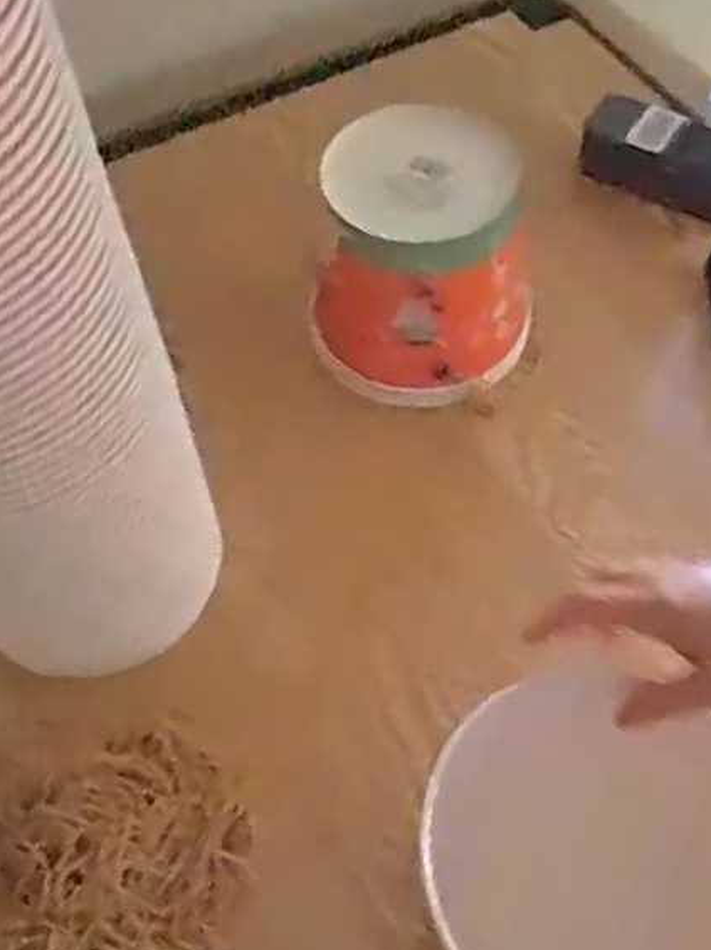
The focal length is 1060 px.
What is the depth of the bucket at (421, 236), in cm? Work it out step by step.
Edge pixels: (421, 104), (421, 406)
Physical size ~ 20.7 cm
Apparent size = 406 - 104 = 302 px
Depth = focal length * physical size / apparent size = 1060 * 20.7 / 302 = 72.7 cm
